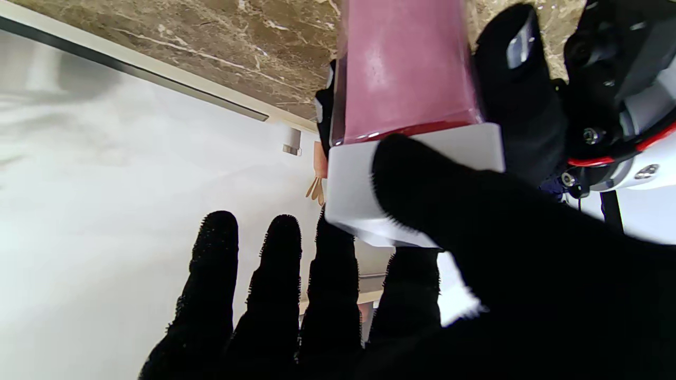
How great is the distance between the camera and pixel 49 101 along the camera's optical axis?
16.80 inches

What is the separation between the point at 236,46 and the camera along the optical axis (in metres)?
0.42

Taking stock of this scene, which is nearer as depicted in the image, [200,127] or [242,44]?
[242,44]

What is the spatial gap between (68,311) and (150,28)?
42.1cm

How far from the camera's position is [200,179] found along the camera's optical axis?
570 mm

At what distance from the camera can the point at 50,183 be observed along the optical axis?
0.42m

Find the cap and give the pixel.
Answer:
(353,190)

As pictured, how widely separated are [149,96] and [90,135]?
12.1 centimetres

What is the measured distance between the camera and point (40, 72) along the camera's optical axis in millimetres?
422

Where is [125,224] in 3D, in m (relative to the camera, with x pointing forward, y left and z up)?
(0.478, 0.337, -0.059)

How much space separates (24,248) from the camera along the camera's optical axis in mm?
393

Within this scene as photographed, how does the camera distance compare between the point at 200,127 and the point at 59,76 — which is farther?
the point at 200,127

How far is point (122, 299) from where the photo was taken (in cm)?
45.8

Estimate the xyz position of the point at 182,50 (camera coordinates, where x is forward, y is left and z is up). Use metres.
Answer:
(0.431, 0.218, 0.208)

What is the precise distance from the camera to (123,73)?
50.0 centimetres

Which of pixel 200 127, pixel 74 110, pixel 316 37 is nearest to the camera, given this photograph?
pixel 316 37

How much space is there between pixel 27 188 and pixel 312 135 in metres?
0.56

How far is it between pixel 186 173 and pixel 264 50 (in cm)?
28.0
